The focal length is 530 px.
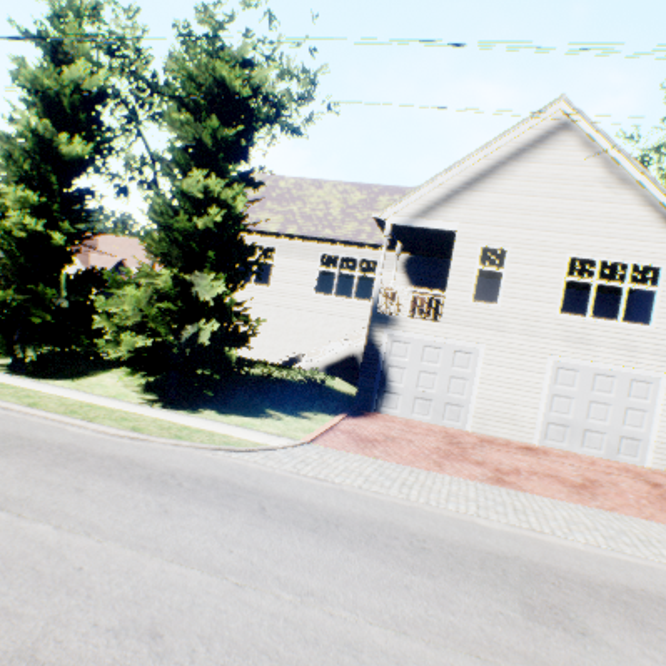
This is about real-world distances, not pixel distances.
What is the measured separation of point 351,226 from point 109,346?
14176 millimetres

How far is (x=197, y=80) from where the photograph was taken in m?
15.1

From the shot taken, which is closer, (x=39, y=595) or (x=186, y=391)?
(x=39, y=595)

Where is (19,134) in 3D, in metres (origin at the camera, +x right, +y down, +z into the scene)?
(-9.56, -6.01, 16.39)

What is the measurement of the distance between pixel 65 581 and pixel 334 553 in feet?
9.82

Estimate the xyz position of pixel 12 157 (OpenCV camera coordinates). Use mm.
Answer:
(-9907, -5381, 16589)

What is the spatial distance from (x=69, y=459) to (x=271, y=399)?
9.00 m

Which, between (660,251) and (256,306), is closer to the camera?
(660,251)

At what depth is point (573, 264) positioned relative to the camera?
67.7ft

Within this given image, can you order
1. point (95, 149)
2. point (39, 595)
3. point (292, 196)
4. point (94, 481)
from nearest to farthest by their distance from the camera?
point (39, 595)
point (94, 481)
point (95, 149)
point (292, 196)

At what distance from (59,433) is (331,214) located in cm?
1930

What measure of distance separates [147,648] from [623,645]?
182 inches

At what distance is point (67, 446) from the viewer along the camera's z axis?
9143 millimetres

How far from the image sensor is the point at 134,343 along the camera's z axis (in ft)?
47.7

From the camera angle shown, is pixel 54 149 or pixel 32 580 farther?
pixel 54 149

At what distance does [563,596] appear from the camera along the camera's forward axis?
629cm

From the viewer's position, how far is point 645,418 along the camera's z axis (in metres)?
16.8

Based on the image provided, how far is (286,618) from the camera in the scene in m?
4.66

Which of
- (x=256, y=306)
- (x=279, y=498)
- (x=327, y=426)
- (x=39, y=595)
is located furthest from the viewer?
(x=256, y=306)

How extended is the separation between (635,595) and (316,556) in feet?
13.7

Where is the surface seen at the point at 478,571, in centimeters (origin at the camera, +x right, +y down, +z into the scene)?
(182, 300, 660)

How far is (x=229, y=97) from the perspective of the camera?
14.8 m

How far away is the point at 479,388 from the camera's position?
18089mm
